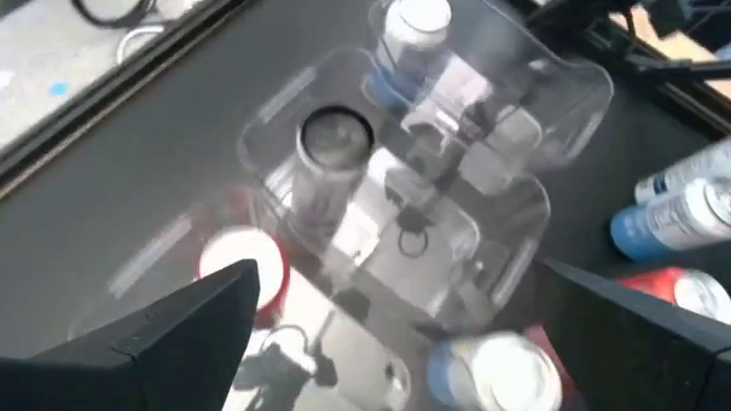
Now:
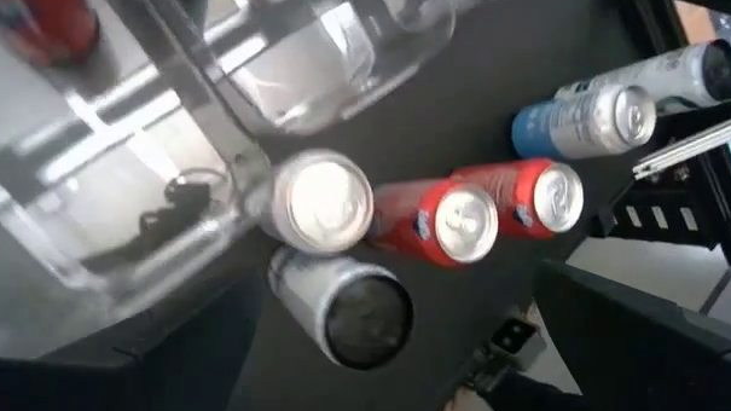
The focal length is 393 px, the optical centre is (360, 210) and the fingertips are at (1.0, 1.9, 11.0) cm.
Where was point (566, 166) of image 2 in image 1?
[696, 271]
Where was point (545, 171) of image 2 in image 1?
[678, 282]
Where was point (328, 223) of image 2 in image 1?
[527, 397]
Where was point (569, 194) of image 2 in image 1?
[713, 295]
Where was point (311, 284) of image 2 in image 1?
out of view
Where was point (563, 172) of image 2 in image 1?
[696, 277]
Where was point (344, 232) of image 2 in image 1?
[543, 397]
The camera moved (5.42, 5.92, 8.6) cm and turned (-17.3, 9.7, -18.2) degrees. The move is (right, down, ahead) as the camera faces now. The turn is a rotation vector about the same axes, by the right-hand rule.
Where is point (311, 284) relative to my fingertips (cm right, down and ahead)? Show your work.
Match in image 1: out of view, so can't triangulate
Estimated depth: about 23.6 cm
Right of the camera = (x - centre x) * depth / focal length = (311 - 360) * 23.6 / 393 = -2.9 cm
Down from the camera = (y - centre y) * depth / focal length = (284 - 210) * 23.6 / 393 = 4.4 cm
Offset = (right, down, depth) - fingertips = (-2.9, 4.4, 23.6) - (1.0, 1.9, 11.0) = (-3.9, 2.5, 12.6) cm
If I closed now, would that point be between the fingertips? no
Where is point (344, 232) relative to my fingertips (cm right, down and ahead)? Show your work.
Match in image 1: (543, 397)
Lens distortion: small
Corrected for the turn = (543, 397) rotated by (17.3, -9.7, 18.2) degrees = (415, 292)
Disparity in x = 415 - 344 = 71 px
Pixels from centre = 415 - 360 = 55 px
Depth = (focal length * move right - pixels from centre * move ahead) / disparity = (393 * 5.42 - 55 * 8.6) / 71 = (2130.06 - 473) / 71 = 1657.06 / 71 = 23.3 cm
Right of the camera = (x - centre x) * depth / focal length = (344 - 360) * 23.3 / 393 = -0.9 cm
Down from the camera = (y - centre y) * depth / focal length = (232 - 210) * 23.3 / 393 = 1.3 cm
Offset = (right, down, depth) - fingertips = (-0.9, 1.3, 23.3) - (1.0, 1.9, 11.0) = (-1.9, -0.6, 12.3) cm
If I closed now, would that point be between the fingertips? no
